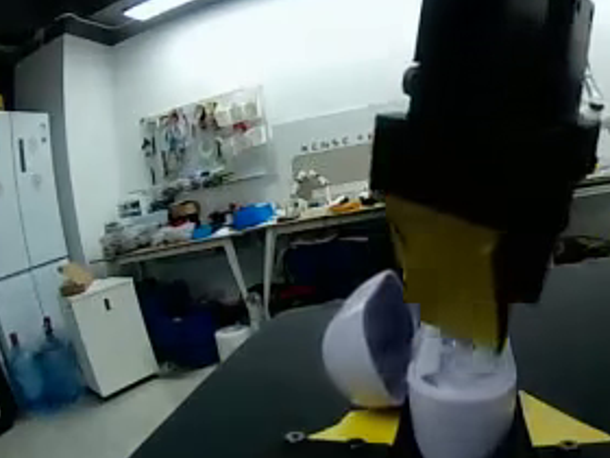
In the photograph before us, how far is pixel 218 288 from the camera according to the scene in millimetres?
3360

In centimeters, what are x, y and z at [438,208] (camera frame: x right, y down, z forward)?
(2.1, -0.3, 6.9)

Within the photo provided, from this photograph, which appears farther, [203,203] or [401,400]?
[203,203]

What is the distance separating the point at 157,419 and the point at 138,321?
72.0 cm

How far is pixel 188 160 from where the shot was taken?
3551mm

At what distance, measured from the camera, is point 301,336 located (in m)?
0.581

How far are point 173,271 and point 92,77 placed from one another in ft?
5.868

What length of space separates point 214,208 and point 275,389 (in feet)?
10.369

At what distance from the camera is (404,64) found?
2.975m

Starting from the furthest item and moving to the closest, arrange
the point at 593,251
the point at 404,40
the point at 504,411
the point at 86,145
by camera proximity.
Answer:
1. the point at 86,145
2. the point at 404,40
3. the point at 593,251
4. the point at 504,411

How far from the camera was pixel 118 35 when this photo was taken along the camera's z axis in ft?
12.197

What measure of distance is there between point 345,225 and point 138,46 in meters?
2.537

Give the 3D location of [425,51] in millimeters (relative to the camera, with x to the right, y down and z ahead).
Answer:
(17, -27, 64)

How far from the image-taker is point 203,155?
137.66 inches

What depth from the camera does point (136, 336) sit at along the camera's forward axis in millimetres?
2660

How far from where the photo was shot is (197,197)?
3556 mm

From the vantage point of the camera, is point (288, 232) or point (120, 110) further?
point (120, 110)
